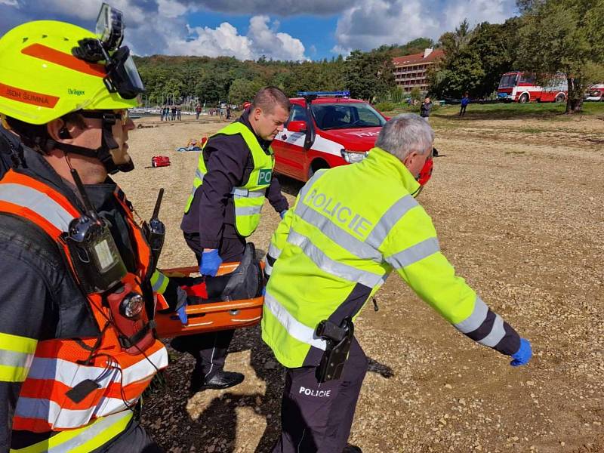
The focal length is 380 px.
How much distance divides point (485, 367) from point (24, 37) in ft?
11.6

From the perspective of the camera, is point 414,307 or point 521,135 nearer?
point 414,307

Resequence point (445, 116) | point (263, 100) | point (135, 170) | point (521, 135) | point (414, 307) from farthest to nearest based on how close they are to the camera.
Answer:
point (445, 116), point (521, 135), point (135, 170), point (414, 307), point (263, 100)

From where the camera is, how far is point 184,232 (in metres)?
3.14

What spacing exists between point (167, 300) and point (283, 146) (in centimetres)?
634

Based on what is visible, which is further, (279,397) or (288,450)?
(279,397)

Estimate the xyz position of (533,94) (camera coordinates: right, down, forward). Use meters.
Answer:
(19.70, -11.21, 32.62)

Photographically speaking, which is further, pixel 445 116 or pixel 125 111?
pixel 445 116

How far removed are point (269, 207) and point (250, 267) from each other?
487 cm

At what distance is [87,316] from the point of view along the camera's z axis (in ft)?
3.81

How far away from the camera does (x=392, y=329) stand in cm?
367

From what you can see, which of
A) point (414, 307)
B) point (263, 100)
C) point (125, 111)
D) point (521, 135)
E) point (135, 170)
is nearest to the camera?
point (125, 111)

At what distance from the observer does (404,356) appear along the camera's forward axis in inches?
130

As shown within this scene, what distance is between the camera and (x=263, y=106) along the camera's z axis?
2.83 meters

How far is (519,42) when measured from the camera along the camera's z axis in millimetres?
22906

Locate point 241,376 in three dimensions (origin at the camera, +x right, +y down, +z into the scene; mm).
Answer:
(-480, 1197, 3062)

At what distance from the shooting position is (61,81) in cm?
120

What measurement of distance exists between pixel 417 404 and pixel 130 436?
82.7 inches

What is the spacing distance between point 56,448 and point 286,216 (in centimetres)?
140

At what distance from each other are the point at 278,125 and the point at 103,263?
1.99 m

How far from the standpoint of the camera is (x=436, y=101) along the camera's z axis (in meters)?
45.2

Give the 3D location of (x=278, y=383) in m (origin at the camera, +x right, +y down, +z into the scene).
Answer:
(-0.18, 1.24, 3.03)

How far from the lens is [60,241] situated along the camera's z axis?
1062 millimetres
